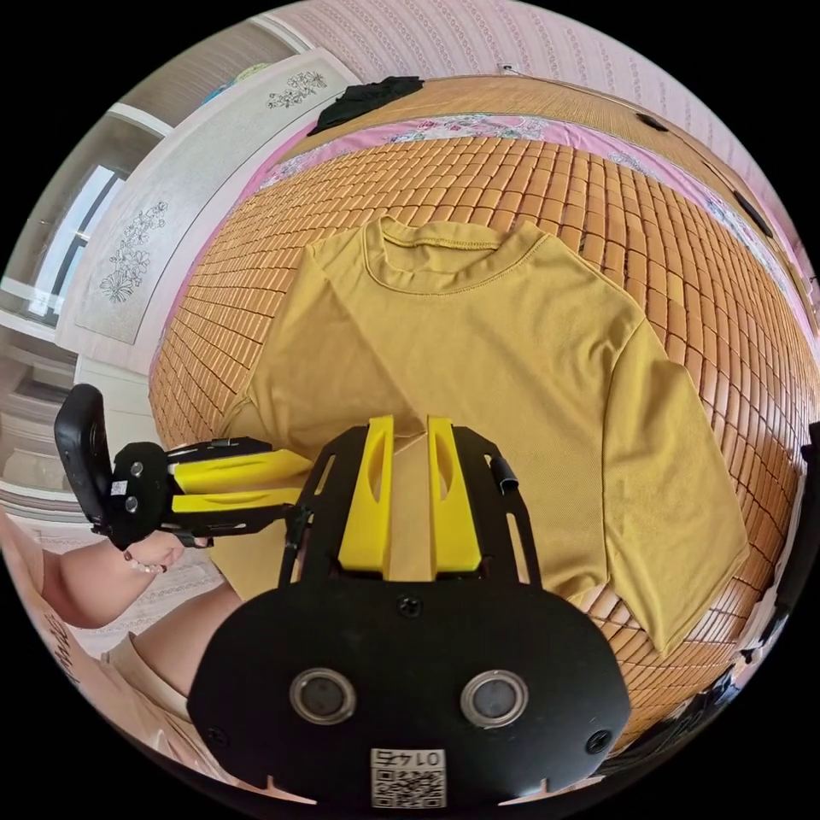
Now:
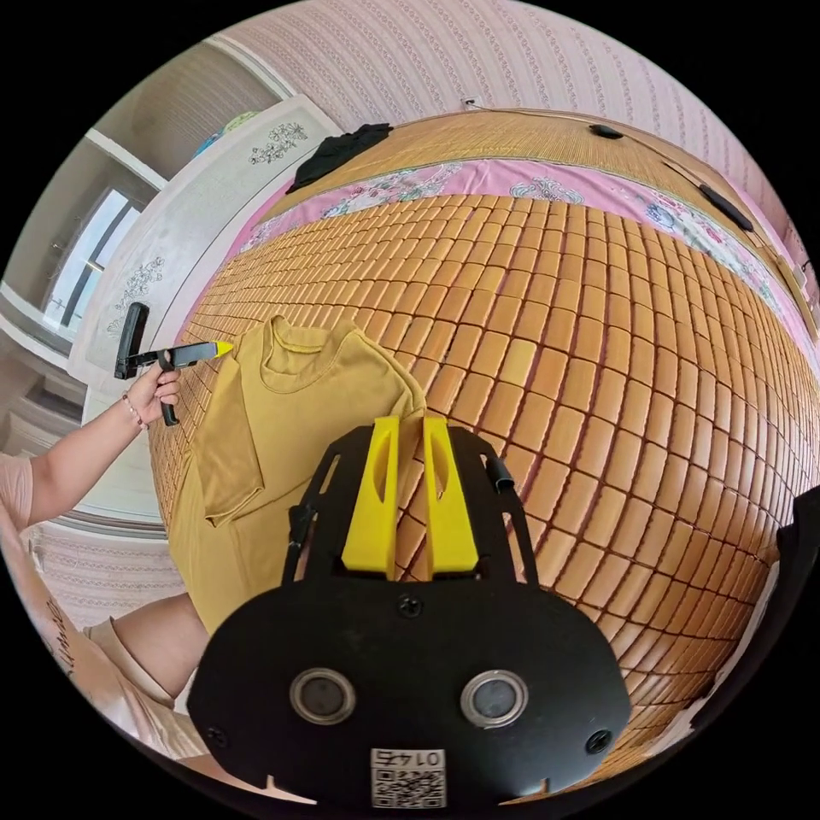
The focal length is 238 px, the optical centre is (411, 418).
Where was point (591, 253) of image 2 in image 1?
[686, 225]
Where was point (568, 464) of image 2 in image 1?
[715, 367]
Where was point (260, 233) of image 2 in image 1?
[286, 169]
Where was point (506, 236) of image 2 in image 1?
[627, 192]
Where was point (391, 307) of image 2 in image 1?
[555, 219]
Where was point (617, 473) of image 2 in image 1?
[734, 378]
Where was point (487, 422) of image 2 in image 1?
[670, 328]
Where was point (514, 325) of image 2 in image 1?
[663, 262]
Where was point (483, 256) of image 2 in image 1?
[618, 202]
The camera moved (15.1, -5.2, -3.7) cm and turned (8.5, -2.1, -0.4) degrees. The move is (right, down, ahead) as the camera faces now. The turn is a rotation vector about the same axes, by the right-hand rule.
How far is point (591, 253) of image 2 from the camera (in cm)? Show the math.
In image 1: (686, 225)
Lens distortion: too large to triangulate
Depth ≈ 14.0 cm
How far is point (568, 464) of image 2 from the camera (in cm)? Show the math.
In image 1: (715, 367)
Lens distortion: too large to triangulate
Depth ≈ 11.8 cm
